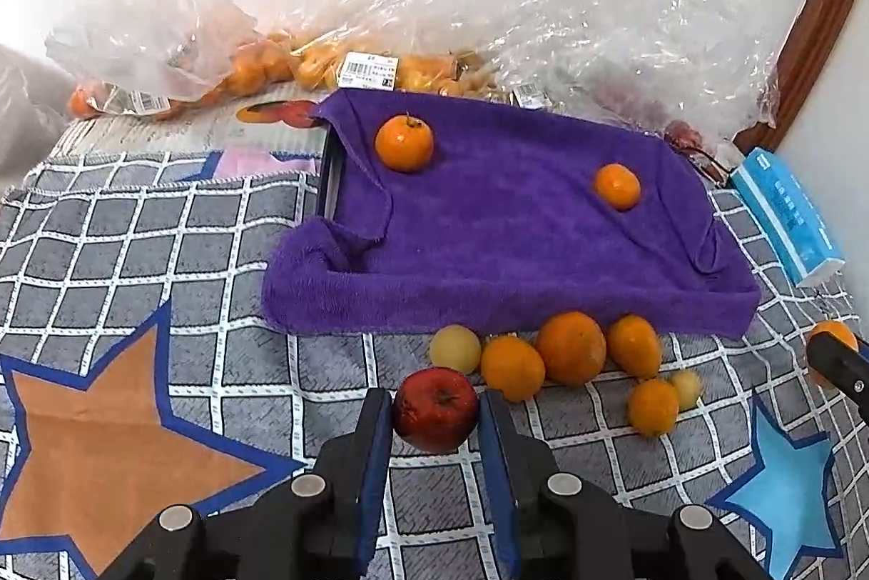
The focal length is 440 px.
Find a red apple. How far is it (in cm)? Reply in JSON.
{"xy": [435, 410], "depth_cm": 10.9}
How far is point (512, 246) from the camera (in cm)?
29.7
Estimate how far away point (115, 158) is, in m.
0.279
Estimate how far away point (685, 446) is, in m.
0.230
